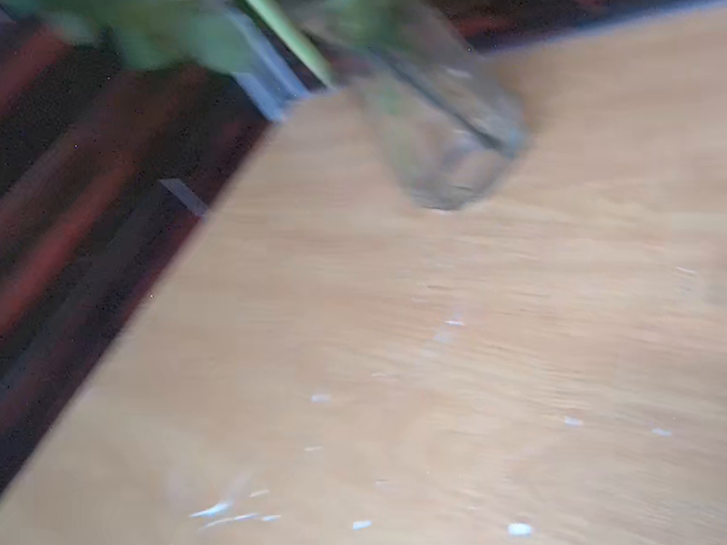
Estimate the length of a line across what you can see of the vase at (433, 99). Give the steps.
Physical span ≈ 14.0 cm
Edge pixels: (388, 21), (488, 192)
Span in the image = √((488 − 388)² + (192 − 21)²) = 198 px
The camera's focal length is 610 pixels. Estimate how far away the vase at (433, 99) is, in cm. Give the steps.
Distance = focal length × physical span ÷ span in the image = 610 × 14.0 ÷ 198 = 43.1 cm
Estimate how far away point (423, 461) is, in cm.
35.3
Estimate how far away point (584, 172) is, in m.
0.431
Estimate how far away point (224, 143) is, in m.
0.821
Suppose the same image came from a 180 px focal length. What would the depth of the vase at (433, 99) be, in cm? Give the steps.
Distance = focal length × physical span ÷ span in the image = 180 × 14.0 ÷ 198 = 12.7 cm
